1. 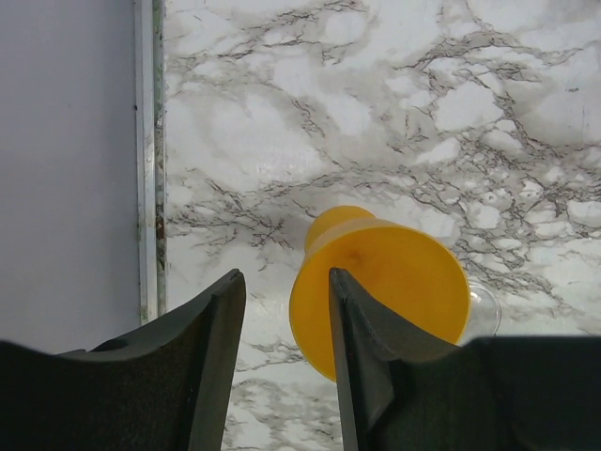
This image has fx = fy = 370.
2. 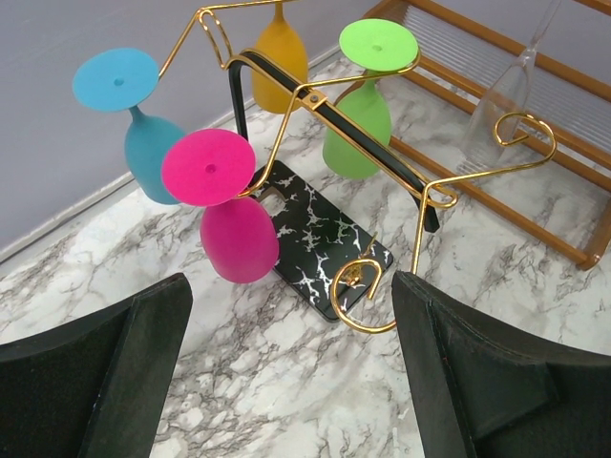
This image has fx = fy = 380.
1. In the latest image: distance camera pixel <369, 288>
0.540 m
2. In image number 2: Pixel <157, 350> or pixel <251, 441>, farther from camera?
Pixel <251, 441>
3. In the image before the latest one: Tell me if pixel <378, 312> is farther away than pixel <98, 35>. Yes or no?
No
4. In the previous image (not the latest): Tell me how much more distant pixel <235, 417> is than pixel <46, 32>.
0.121 m
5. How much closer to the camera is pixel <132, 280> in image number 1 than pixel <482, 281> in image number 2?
0.210 m
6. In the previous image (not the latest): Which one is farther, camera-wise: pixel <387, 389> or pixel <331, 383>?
Pixel <331, 383>
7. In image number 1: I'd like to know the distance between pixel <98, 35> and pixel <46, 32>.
0.059 m
